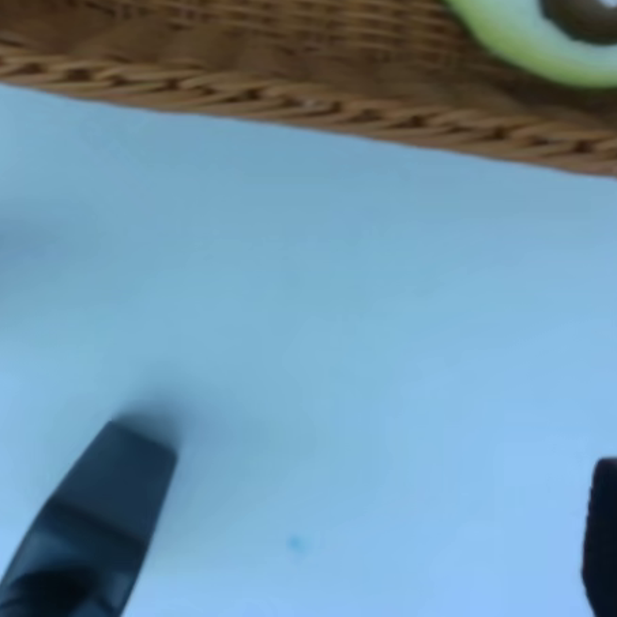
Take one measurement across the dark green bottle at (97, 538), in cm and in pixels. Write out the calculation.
True size ≈ 3.4 cm
Opposite edges: (41, 510), (143, 561)
Apparent size = √((143 − 41)² + (561 − 510)²) = 114 px
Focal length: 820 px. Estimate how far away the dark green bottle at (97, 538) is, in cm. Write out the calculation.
Distance = focal length × true size / apparent size = 820 × 3.4 / 114 = 24.5 cm
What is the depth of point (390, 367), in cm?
32.9
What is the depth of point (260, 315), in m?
0.329
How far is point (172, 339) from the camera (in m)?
0.331
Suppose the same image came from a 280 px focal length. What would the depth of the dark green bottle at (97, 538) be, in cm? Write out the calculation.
Distance = focal length × true size / apparent size = 280 × 3.4 / 114 = 8.4 cm
